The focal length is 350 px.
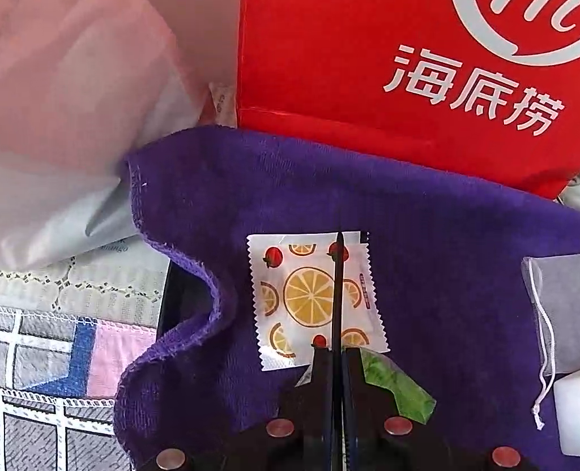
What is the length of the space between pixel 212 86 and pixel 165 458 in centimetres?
17.3

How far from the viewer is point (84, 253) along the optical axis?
6.54 inches

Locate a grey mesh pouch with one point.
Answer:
(572, 307)

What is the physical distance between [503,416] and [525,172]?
0.15m

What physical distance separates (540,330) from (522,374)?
0.03m

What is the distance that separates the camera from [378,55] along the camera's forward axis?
0.13 metres

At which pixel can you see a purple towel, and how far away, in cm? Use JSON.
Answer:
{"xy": [453, 239], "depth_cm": 18.9}

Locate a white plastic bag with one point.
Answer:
[17,103]

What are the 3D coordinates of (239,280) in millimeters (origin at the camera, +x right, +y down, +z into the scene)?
(-23, 20, 158)

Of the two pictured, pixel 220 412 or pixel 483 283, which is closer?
pixel 220 412

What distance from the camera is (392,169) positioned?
0.18m

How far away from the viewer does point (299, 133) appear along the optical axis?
175 millimetres

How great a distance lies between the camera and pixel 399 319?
0.17 metres

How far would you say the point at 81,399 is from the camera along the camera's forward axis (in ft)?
0.42

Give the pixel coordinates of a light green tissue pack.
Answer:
[397, 386]

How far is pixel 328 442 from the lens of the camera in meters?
0.07

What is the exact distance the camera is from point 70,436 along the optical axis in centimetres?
11.9

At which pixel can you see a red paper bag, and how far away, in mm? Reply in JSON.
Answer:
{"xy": [453, 18], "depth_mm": 108}

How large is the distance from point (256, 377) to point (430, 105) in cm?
14.9

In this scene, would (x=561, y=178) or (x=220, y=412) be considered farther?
(x=561, y=178)

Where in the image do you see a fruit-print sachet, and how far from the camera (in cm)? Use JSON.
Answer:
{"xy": [309, 296], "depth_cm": 16.1}

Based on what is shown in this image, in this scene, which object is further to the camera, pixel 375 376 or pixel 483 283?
pixel 483 283

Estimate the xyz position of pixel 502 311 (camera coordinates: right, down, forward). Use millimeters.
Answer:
(122, 42, 170)
